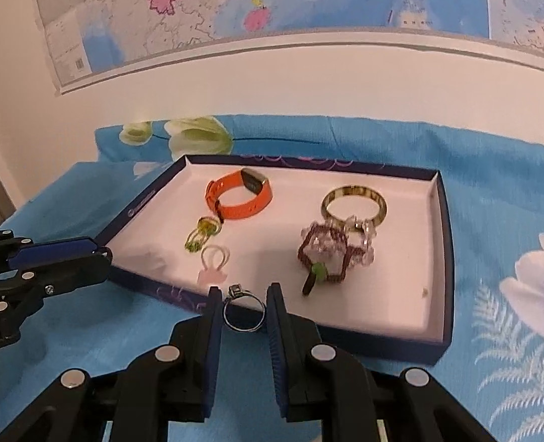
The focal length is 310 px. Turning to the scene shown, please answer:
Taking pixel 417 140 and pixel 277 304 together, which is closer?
pixel 277 304

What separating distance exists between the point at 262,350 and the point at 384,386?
0.131 meters

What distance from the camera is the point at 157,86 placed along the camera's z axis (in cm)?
44.3

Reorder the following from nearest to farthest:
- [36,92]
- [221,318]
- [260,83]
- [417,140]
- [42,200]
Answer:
[221,318] < [417,140] < [260,83] < [42,200] < [36,92]

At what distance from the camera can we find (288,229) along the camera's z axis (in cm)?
28.0

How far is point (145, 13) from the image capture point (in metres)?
0.360

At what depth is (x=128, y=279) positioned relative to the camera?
9.15 inches

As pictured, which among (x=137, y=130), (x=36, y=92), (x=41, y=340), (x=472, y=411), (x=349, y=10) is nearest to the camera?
(x=472, y=411)

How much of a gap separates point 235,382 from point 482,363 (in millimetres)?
163

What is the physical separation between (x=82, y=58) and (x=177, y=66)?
24.4cm

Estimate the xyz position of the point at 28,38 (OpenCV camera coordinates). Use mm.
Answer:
(-568, -442, 465)

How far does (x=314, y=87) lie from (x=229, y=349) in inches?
12.35

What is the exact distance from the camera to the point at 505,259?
208mm

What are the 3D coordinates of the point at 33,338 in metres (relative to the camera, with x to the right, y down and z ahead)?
(-0.215, 0.110, 0.204)

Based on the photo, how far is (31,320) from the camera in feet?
0.726

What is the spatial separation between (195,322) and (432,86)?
34.9cm

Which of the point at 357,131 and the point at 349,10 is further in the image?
the point at 357,131

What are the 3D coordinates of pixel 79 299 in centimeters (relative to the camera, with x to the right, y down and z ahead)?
(-17.9, 7.5, 24.2)

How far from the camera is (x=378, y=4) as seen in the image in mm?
263

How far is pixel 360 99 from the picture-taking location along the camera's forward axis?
0.346 metres

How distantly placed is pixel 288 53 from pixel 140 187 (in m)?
0.259

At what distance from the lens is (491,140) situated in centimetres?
28.9

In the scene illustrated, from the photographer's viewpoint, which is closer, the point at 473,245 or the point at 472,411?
the point at 472,411
